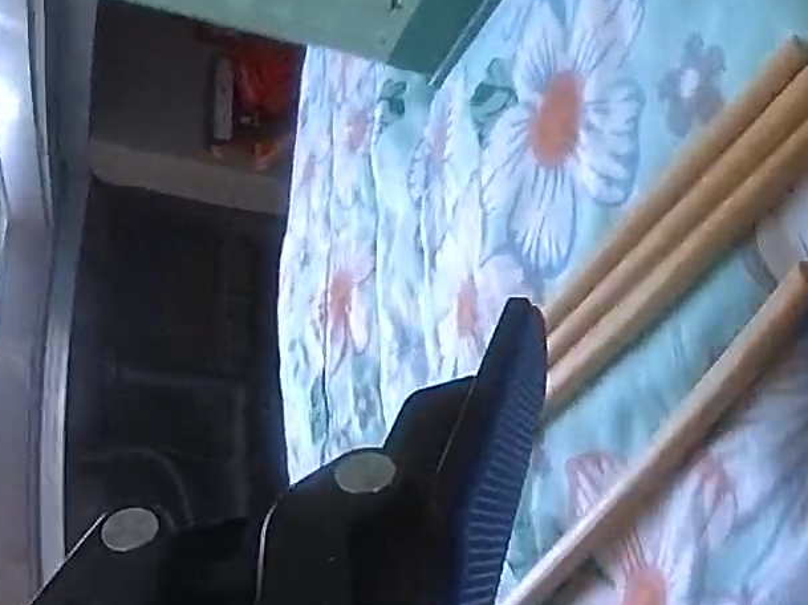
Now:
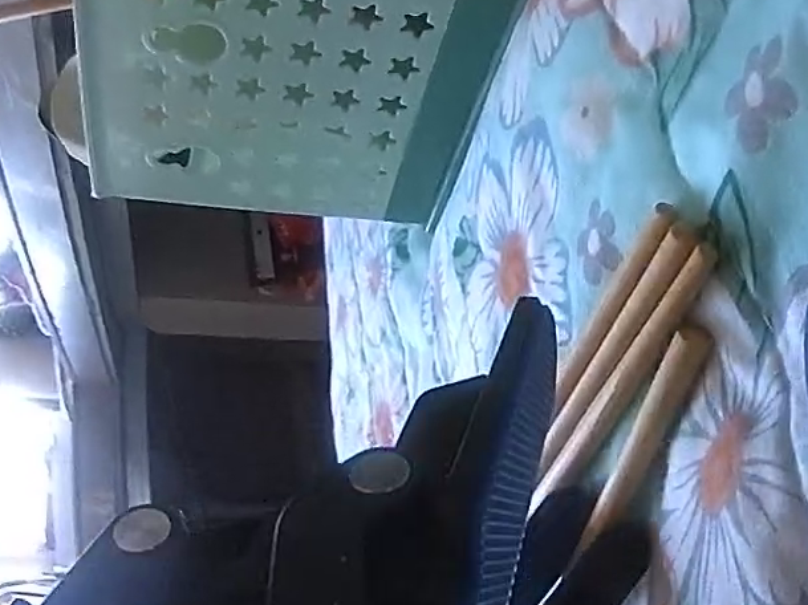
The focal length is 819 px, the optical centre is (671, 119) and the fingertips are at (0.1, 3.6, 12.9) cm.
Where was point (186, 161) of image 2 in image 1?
out of view
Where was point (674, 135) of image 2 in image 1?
out of view
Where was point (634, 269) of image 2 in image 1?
[743, 112]
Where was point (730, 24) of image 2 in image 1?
out of view
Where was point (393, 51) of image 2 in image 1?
out of view
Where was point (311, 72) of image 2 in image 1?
out of view
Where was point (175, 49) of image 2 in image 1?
out of view
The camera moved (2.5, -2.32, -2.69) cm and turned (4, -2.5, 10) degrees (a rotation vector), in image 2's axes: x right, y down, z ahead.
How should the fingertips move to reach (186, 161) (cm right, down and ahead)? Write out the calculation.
In image 1: out of view, so can't triangulate
Estimated depth ≈ 25.1 cm
Right of the camera ≈ -17.0 cm
Down from the camera ≈ 1.5 cm
Offset = (right, down, depth) − fingertips = (-17.0, 1.5, 25.1) − (0.1, 3.6, 12.9) = (-17.1, -2.1, 12.2) cm
Between the fingers? no
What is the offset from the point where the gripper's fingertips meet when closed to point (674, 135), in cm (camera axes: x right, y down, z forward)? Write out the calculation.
In image 1: out of view, so can't triangulate
Estimated depth ≈ 15.6 cm
Right of the camera = (x − centre x) × depth / focal length = (674 − 671) × 15.6 / 819 = 0.1 cm
Down from the camera = (y − centre y) × depth / focal length = (135 − 119) × 15.6 / 819 = 0.3 cm
Offset = (right, down, depth) − fingertips = (0.1, 0.3, 15.6) − (0.1, 3.6, 12.9) = (0.0, -3.3, 2.7) cm
Between the fingers? no
